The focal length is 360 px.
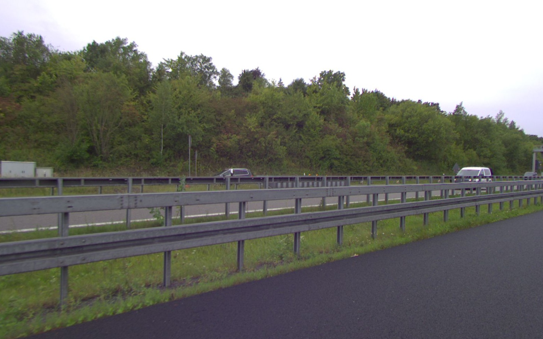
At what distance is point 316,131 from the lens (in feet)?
160

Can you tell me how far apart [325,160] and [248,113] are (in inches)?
455

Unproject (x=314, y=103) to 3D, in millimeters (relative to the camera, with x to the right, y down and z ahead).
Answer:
(5989, -8961, 51663)

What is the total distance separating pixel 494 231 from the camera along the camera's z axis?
9392 millimetres

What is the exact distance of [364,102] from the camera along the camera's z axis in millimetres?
59273

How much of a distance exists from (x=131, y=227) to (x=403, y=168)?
53.3 metres

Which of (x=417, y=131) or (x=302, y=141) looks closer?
(x=302, y=141)

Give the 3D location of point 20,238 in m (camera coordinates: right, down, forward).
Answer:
(-4.46, 1.18, 6.23)

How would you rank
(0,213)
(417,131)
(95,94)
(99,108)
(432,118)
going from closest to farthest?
1. (0,213)
2. (95,94)
3. (99,108)
4. (432,118)
5. (417,131)

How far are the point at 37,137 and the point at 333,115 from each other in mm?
38343

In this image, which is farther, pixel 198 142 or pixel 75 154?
pixel 198 142

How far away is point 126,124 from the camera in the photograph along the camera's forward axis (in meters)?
40.9

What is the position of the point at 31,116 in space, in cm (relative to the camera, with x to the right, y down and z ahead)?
(-2471, -525, 3607)

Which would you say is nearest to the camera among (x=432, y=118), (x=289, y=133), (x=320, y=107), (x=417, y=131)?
(x=289, y=133)

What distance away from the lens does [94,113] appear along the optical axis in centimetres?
3603

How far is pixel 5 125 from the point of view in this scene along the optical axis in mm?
35056

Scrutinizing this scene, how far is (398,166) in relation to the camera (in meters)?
54.8

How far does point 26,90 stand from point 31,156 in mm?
11505

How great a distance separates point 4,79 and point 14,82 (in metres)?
0.98

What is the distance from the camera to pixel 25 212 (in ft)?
12.0

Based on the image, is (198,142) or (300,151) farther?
(300,151)

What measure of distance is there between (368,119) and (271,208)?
153ft

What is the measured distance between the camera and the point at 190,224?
336 inches
